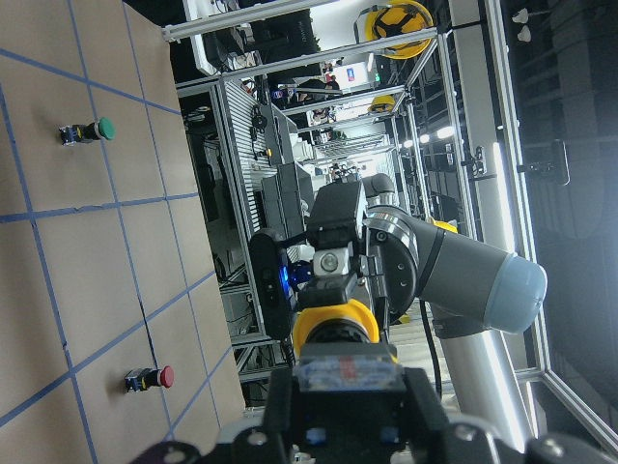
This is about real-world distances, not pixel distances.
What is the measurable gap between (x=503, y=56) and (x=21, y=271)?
1.254 m

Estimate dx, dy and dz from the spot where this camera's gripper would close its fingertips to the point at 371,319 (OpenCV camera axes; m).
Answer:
(0.014, -0.019, 0.042)

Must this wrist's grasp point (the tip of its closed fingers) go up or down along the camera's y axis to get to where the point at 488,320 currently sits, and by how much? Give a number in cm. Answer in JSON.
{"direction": "down", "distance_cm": 2.4}

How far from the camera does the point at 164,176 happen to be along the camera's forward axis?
1.130 metres

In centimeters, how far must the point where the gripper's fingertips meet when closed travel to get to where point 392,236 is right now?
16.3

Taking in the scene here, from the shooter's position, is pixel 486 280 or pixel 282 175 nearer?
pixel 486 280

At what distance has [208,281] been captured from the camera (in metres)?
1.306

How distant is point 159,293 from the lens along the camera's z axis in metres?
0.992

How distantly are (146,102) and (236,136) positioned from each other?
901mm

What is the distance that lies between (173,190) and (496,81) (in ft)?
3.094

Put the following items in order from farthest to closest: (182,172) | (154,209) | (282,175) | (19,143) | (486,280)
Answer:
1. (282,175)
2. (182,172)
3. (154,209)
4. (19,143)
5. (486,280)

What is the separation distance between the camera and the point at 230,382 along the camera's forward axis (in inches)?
52.94

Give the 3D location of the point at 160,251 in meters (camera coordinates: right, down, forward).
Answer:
(-0.348, 0.041, 1.033)

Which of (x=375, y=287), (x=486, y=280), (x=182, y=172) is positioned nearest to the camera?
(x=375, y=287)

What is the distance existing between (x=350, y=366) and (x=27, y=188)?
663 mm

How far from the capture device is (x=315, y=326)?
7.71 inches

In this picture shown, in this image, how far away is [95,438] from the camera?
697 millimetres

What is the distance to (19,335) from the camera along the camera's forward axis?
0.585 meters

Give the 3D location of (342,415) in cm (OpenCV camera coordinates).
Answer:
(0.9, 5.4, 13.5)

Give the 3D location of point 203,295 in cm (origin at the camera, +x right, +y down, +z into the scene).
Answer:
(-30.1, 17.1, 124.4)

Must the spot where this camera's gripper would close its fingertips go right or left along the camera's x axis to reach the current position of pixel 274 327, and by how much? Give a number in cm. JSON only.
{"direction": "left", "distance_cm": 4.2}

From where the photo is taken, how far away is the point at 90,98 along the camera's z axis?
0.851 meters

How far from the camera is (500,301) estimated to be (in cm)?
41.0

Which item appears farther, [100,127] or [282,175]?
[282,175]

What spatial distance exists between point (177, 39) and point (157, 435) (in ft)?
3.469

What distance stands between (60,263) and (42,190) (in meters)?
0.113
